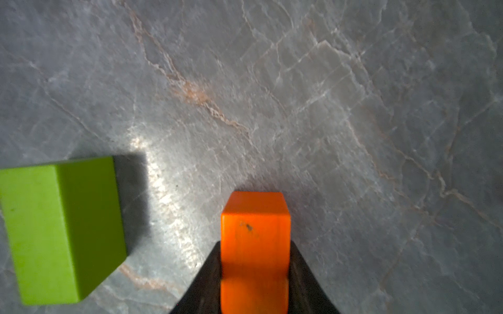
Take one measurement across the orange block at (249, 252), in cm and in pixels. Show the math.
Physical size: about 3.0 cm
Edge pixels: (220, 252), (290, 253)
Size in the image = sqrt((290 - 220)^2 + (253 - 252)^2) = 70 px
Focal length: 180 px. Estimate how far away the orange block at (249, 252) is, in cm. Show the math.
Distance from the camera = focal length * physical size / size in the image = 180 * 3.0 / 70 = 7.7 cm
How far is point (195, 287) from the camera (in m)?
0.06
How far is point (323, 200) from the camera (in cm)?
10.4
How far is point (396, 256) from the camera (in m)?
0.11
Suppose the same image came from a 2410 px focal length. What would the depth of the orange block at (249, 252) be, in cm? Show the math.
Distance from the camera = focal length * physical size / size in the image = 2410 * 3.0 / 70 = 103.3 cm
